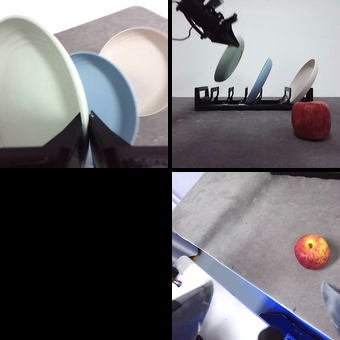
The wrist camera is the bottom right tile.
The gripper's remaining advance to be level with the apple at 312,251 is 7 in.
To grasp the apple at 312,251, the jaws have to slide right.
